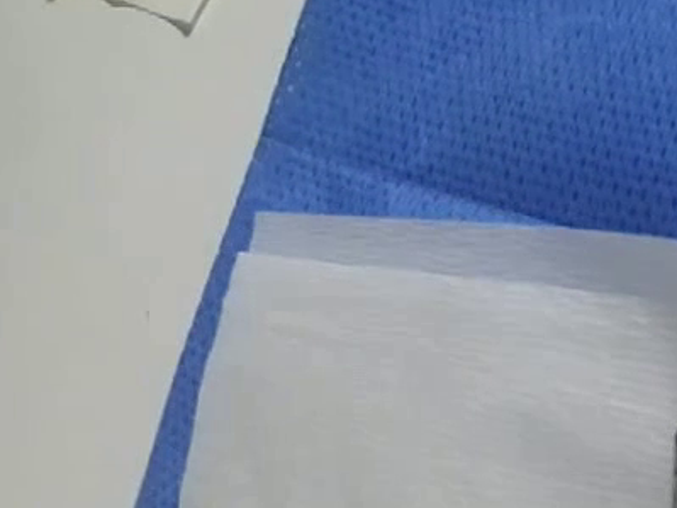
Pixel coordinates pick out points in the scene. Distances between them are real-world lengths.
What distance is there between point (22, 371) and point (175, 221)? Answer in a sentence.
The direct distance between point (22, 371) and point (175, 221) works out to 7.1 centimeters.
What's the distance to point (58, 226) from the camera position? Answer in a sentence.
Along the camera's viewing axis, point (58, 226) is 39.4 centimeters out.
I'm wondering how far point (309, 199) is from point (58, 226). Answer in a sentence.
Point (58, 226) and point (309, 199) are 9.7 centimeters apart.
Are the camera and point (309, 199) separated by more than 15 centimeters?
Yep.
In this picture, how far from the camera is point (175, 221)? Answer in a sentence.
Point (175, 221) sits 36.4 centimeters from the camera.
